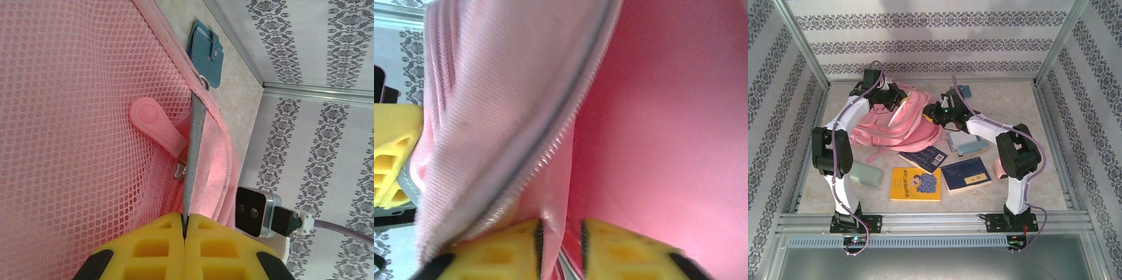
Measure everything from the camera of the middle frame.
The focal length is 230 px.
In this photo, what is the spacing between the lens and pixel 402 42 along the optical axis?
55.3cm

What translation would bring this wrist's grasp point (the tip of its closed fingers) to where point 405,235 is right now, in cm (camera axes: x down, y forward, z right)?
(19.0, 45.7, -37.8)

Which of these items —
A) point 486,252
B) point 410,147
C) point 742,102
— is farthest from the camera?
point 742,102

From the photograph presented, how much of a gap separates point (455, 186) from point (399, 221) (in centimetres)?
11.9

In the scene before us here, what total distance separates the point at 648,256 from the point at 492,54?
0.241 ft

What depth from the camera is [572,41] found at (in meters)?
0.077

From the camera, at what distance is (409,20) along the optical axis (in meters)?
0.546

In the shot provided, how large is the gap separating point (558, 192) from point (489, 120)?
0.171 feet

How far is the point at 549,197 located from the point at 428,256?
5.0 centimetres

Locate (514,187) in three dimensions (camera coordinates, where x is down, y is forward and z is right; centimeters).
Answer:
(1.5, 7.6, -1.5)

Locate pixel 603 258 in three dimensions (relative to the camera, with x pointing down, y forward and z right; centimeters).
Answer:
(3.1, 6.1, 1.1)

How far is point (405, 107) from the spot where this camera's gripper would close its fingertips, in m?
0.103

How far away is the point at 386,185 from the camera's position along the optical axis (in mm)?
126

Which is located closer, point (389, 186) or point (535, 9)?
point (535, 9)

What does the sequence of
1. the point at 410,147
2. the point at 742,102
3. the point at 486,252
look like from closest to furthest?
the point at 486,252, the point at 410,147, the point at 742,102

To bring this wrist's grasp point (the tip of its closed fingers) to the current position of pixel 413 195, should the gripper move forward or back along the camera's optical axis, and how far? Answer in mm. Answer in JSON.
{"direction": "forward", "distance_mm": 43}

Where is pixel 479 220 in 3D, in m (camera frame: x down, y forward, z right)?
(0.025, 0.074, -0.026)

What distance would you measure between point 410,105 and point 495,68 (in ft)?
0.262

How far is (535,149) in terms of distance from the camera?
0.076 meters

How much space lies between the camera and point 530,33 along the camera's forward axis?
7.2cm

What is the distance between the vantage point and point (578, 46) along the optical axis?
0.255 feet

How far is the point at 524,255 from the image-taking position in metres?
0.063

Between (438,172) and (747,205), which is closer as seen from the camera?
(438,172)

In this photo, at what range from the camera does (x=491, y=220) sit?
0.075 metres

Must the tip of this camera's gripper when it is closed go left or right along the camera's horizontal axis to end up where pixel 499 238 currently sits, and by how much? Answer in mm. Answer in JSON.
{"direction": "left", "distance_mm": 20}

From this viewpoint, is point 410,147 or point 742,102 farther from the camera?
point 742,102

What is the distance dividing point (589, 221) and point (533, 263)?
0.096 ft
